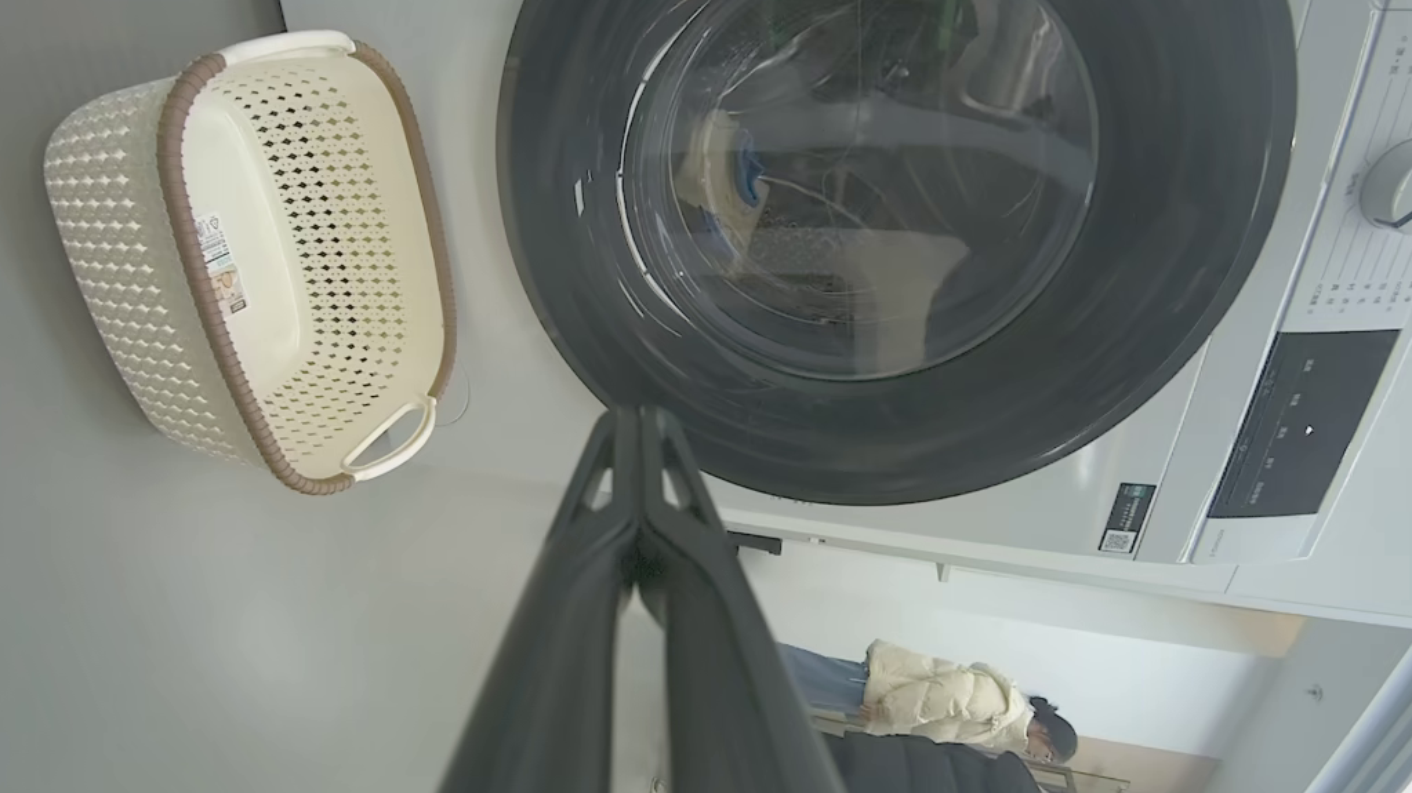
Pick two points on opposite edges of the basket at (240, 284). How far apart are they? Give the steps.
Real size ≈ 24.3 cm
Edges: (102, 336), (436, 212)
Apparent size = √((436 - 102)² + (336 - 212)²) = 356 px
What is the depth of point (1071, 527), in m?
0.51
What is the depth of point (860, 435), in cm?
50.2
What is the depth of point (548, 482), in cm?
61.4
